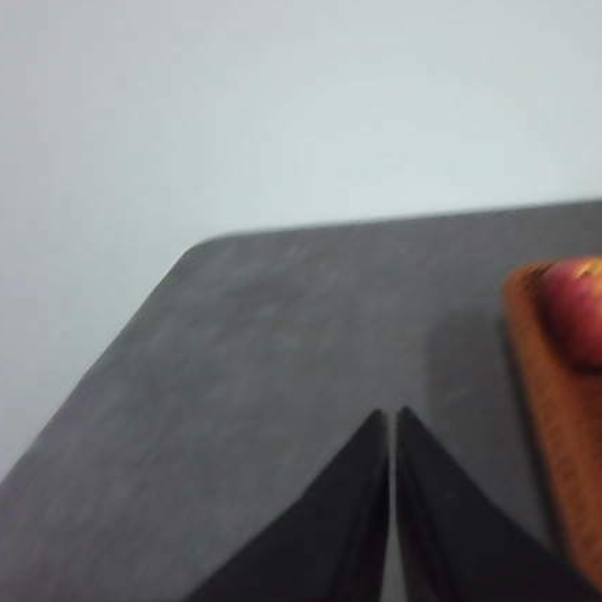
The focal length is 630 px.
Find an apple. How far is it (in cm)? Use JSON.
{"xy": [594, 296], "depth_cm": 40.1}
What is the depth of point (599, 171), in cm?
74.5
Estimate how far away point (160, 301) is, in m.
0.641
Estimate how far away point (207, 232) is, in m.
0.771
